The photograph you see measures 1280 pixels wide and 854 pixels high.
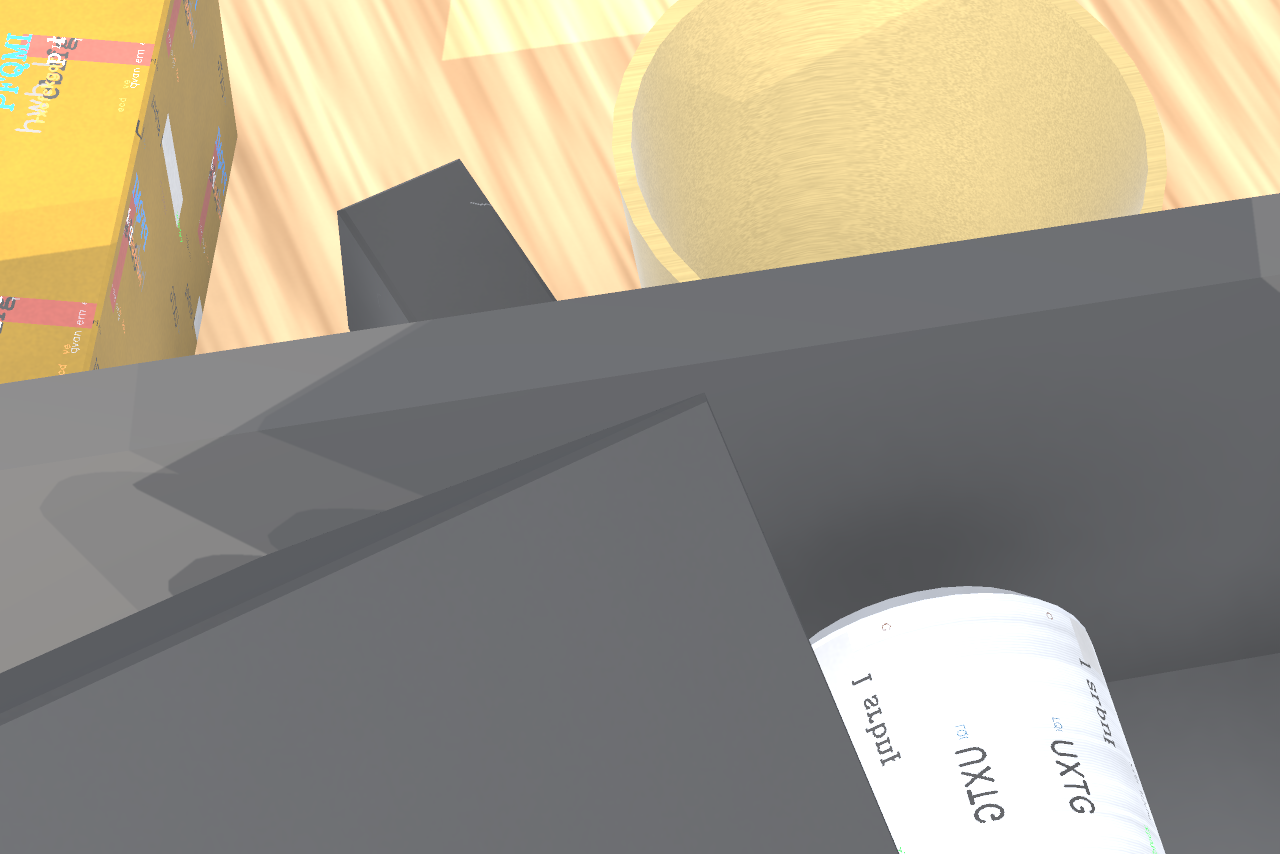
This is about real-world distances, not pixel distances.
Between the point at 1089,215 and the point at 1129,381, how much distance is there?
7.3 centimetres

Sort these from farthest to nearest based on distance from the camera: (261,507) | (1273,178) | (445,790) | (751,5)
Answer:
(1273,178)
(751,5)
(261,507)
(445,790)

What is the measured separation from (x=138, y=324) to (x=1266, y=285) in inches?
7.27

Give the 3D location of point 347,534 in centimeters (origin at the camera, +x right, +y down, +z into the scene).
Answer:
(-2.9, 1.1, 28.7)

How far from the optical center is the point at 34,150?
0.460 m

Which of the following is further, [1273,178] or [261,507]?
[1273,178]

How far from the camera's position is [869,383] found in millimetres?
399

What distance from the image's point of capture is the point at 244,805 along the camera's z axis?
0.746 feet

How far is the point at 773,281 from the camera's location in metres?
0.394

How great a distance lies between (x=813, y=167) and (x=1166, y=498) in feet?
0.334

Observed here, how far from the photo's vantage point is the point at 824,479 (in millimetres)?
418

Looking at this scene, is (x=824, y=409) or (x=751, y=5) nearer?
(x=824, y=409)

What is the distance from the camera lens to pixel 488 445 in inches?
15.44

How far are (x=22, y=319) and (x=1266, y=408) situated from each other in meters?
0.188

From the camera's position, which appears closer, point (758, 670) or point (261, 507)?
point (758, 670)

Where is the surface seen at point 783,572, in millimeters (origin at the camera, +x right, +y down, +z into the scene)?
(22, 22, 438)

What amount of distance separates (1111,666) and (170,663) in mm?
288

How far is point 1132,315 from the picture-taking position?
39.8 cm

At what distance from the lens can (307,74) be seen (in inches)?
22.30

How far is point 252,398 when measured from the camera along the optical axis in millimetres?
381

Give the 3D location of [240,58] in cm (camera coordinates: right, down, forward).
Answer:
(-7.9, -7.3, 56.8)

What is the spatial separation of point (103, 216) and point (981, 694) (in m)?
0.157

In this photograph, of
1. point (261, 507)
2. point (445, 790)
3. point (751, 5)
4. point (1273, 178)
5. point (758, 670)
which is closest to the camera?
point (445, 790)
